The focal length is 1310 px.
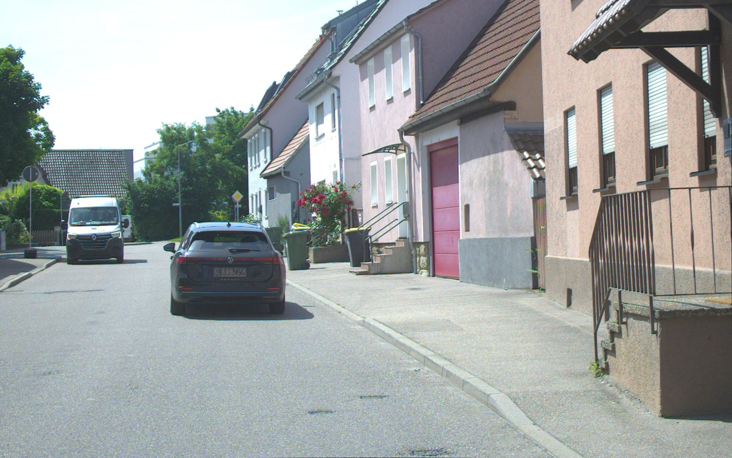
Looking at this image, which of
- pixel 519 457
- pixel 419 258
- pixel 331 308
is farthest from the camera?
pixel 419 258

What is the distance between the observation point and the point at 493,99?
24004mm

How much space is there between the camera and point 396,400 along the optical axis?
10549 mm

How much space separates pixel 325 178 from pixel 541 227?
2450 cm

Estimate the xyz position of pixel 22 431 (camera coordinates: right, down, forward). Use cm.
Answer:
(-240, 144, 918)

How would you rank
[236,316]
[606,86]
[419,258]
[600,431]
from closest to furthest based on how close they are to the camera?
[600,431], [606,86], [236,316], [419,258]

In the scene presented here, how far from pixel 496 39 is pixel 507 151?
235 inches

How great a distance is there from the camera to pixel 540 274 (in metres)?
22.6

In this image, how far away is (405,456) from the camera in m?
8.06

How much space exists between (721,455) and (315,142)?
45450 millimetres

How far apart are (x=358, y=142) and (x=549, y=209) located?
18683 mm

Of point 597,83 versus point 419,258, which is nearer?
point 597,83

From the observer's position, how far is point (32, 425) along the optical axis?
9343mm

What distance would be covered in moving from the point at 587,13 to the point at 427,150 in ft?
44.3

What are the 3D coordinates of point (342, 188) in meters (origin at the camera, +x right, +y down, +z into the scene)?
(-0.63, -1.08, 39.50)

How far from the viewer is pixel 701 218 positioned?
11.8 metres

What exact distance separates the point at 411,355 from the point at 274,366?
5.68ft

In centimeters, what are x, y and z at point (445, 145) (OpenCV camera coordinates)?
(186, -177, 2957)

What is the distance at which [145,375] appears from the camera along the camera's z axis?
12.3 metres

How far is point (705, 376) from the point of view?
8.93 m

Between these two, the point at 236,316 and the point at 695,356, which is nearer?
the point at 695,356

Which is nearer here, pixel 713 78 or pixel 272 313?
pixel 713 78

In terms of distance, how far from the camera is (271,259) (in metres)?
19.4
